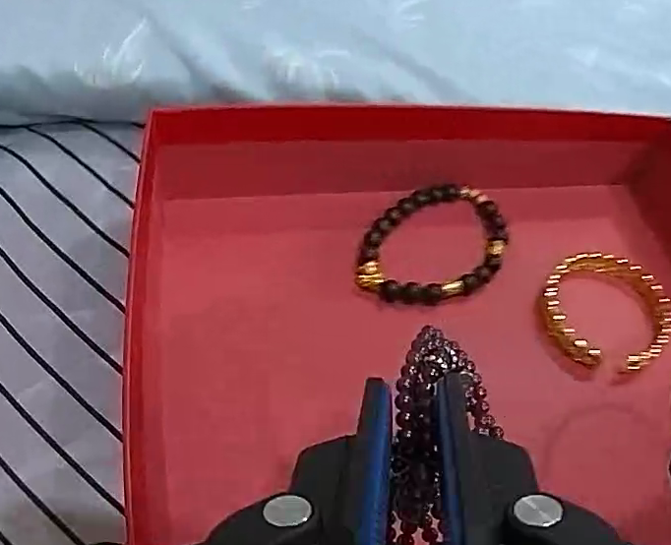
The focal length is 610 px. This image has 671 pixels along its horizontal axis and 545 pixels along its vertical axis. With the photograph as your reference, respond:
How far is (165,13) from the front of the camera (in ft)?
0.857

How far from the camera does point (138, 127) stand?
27.1cm

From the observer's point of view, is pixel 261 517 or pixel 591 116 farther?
pixel 591 116

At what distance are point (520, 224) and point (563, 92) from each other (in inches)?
2.88

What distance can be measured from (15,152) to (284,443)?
185 millimetres

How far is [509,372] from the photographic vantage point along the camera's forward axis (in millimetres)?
217

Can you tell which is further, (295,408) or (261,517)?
(295,408)

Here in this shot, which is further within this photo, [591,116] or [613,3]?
[613,3]

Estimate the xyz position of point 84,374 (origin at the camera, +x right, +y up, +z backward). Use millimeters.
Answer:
(-89, -36, -199)

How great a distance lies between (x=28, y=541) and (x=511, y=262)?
8.38 inches

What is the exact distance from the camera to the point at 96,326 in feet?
0.693

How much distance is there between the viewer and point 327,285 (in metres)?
0.231

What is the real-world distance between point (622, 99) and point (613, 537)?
0.870ft

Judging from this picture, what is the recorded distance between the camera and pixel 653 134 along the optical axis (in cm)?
25.5

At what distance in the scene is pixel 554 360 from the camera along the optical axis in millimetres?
221

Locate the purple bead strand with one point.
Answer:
(424, 464)

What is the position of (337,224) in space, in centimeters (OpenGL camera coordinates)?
(0.1, 2.0, -24.8)

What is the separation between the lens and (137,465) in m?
0.144
